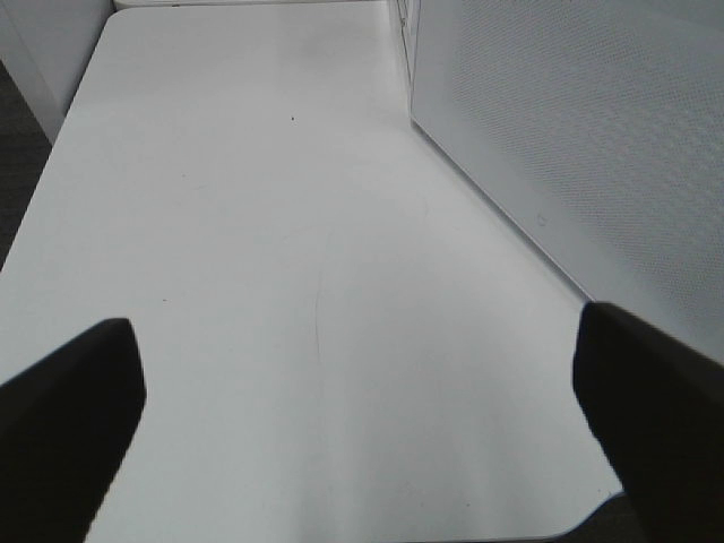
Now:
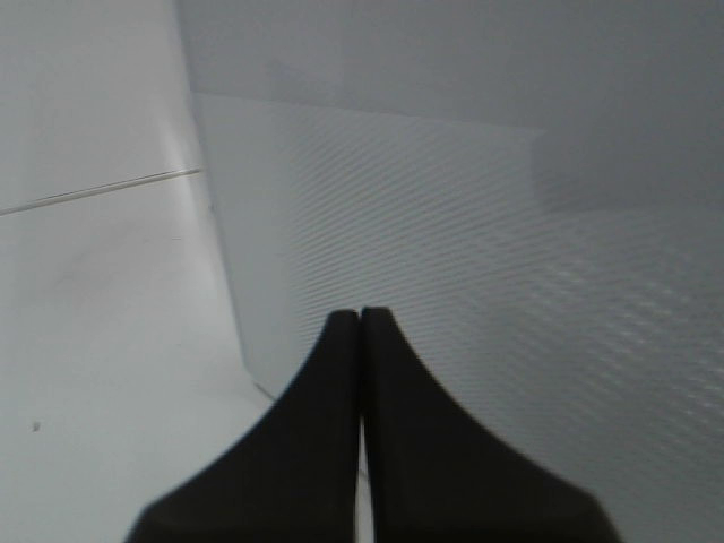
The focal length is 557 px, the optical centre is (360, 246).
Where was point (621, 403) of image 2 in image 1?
[581, 95]
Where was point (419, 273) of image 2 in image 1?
[514, 35]
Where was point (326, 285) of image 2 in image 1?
[468, 49]
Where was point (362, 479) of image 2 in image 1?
[459, 182]
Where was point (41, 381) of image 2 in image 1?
[291, 102]
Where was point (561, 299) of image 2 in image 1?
[567, 42]
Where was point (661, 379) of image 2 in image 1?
[595, 79]
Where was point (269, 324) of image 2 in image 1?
[430, 81]
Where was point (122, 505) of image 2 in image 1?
[331, 164]
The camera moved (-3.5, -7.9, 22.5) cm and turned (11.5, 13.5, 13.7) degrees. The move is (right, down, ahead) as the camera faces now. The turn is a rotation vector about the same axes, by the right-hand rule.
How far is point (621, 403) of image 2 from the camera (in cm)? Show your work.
In image 1: (581, 95)
Lens distortion: small
With the camera's turn undone = (581, 95) rotated by (-11.5, -13.5, -13.7) degrees = (410, 186)
Disparity in y = 186 - 403 = -217 px
Pixels from centre = 186 - 246 = -60 px
Depth = (focal length · move down - pixels from centre · move ahead) / disparity = (557 · (-7.9) - (-60) · 22.5) / (-217) = (-4400.3 - (-1350)) / (-217) = -3050.3 / (-217) = 14.1 cm
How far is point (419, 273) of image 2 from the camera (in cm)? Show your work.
In image 1: (514, 35)
Lens distortion: small
With the camera's turn undone = (514, 35) rotated by (-11.5, -13.5, -13.7) degrees = (338, 146)
Disparity in y = 146 - 273 = -127 px
Pixels from centre = 146 - 246 = -100 px
Depth = (focal length · move down - pixels from centre · move ahead) / disparity = (557 · (-7.9) - (-100) · 22.5) / (-127) = (-4400.3 - (-2250)) / (-127) = -2150.3 / (-127) = 16.9 cm
